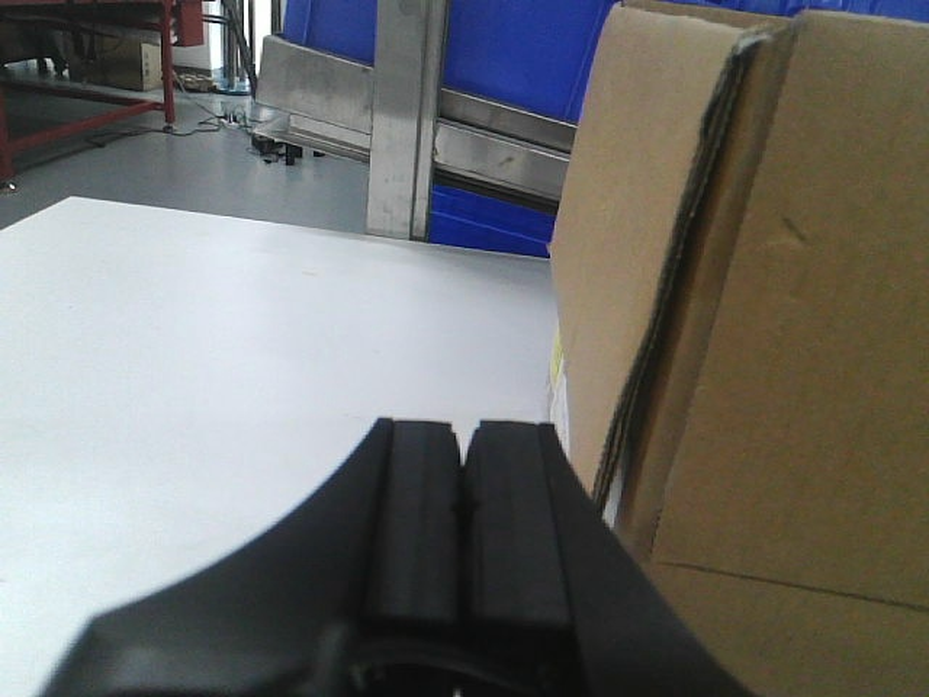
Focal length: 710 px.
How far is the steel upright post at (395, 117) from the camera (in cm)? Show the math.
Actual span: about 5.9 cm
Opposite edges: (373, 116), (434, 120)
Apparent span = sqrt((434 - 373)^2 + (120 - 116)^2) = 61 px
Depth = focal length * actual span / apparent span = 710 * 5.9 / 61 = 68.7 cm
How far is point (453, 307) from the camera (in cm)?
60.5
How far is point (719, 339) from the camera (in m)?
0.160
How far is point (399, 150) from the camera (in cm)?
70.3
